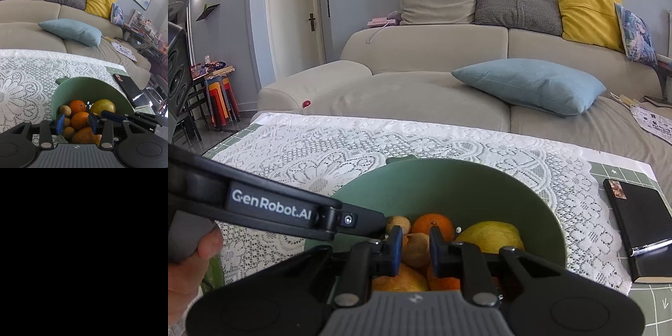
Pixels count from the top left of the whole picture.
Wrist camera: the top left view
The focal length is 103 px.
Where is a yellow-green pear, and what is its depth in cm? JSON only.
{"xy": [103, 107], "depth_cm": 23.3}
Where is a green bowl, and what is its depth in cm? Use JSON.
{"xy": [76, 87], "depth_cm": 24.2}
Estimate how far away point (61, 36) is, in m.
0.637
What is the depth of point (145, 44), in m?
1.124
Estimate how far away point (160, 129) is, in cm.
10.9
